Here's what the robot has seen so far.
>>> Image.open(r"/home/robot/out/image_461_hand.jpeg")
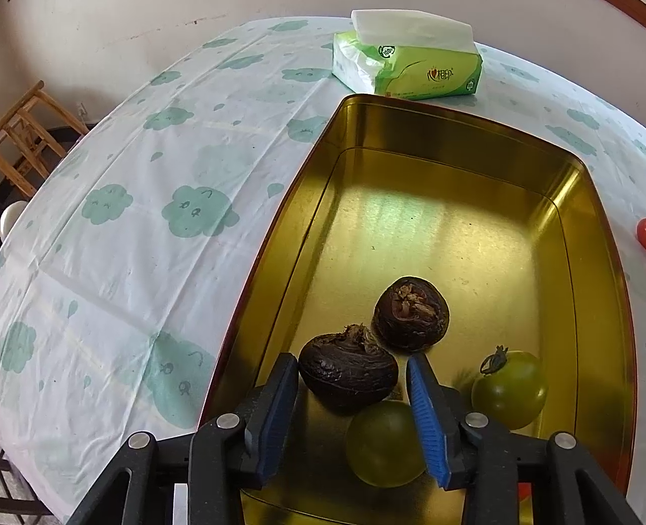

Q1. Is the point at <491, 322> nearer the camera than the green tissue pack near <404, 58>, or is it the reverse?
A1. point at <491, 322>

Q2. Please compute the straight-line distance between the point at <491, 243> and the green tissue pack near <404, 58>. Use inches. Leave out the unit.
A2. 7.2

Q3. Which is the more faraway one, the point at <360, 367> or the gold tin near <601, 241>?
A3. gold tin near <601, 241>

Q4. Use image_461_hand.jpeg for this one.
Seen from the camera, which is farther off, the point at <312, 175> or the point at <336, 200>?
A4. point at <336, 200>

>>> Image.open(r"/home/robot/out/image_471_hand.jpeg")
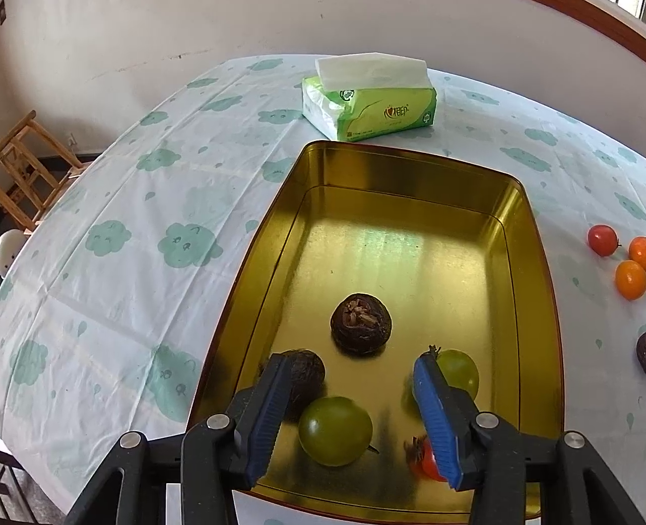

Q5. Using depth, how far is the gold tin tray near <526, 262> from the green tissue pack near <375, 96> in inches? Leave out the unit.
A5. 8.5

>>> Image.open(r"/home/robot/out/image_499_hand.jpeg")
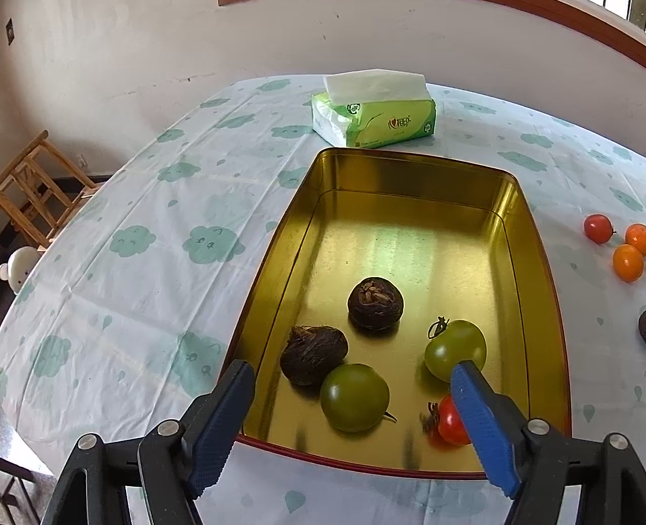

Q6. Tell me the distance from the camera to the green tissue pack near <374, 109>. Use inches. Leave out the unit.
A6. 12.4

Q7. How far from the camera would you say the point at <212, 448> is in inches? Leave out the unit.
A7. 2.8

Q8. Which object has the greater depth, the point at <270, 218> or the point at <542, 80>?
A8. point at <542, 80>

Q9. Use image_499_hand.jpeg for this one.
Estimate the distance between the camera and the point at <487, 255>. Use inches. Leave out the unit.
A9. 9.1

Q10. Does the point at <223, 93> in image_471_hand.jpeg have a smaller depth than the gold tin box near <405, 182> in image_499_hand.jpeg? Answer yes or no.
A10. no

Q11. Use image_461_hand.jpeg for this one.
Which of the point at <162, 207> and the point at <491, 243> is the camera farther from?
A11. point at <162, 207>

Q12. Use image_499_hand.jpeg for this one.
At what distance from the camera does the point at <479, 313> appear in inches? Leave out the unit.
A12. 7.8

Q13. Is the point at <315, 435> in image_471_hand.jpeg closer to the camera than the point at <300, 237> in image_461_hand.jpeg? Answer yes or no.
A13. yes

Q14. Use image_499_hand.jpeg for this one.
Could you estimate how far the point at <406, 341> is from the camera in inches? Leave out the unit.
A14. 7.5

